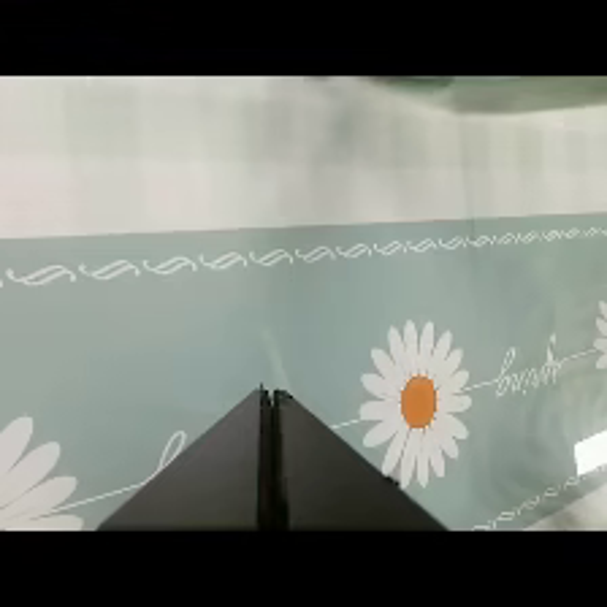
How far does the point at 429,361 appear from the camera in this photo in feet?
1.554

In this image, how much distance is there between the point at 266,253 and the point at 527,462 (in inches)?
11.97

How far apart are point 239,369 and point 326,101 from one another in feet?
0.609

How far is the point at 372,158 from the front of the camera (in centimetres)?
44.8

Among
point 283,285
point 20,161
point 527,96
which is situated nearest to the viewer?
point 20,161

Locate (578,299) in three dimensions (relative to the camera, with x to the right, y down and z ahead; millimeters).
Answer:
(272, -13, 600)

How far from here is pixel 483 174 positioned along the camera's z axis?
0.522m

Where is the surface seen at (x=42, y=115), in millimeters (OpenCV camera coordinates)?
(-117, -97, 315)

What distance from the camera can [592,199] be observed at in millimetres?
620

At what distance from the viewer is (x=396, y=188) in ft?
1.514

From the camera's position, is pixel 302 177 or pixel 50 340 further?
pixel 302 177

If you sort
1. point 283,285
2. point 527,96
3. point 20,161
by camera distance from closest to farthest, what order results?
point 20,161
point 283,285
point 527,96

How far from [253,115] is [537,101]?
30.8cm

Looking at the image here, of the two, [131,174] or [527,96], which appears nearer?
[131,174]

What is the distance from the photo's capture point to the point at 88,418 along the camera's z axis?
322 millimetres

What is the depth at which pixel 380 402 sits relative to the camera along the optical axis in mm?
443

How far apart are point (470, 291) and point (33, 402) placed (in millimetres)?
335

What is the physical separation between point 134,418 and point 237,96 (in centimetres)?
19.5

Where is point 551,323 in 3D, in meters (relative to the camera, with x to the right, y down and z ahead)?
(0.235, 0.009, 0.571)

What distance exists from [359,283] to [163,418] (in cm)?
16.4

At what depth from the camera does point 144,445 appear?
339 mm

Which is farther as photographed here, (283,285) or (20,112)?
(283,285)

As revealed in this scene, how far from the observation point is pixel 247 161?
1.268ft
